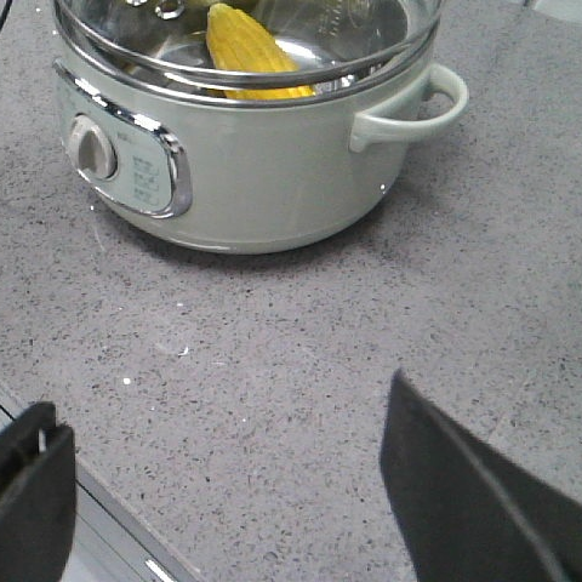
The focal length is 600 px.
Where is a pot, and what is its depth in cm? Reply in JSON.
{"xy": [241, 159], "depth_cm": 32.5}
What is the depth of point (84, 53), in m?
0.332
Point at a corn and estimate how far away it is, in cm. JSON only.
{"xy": [247, 55], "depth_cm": 40.5}
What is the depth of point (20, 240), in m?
0.424
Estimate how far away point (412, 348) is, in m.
0.372
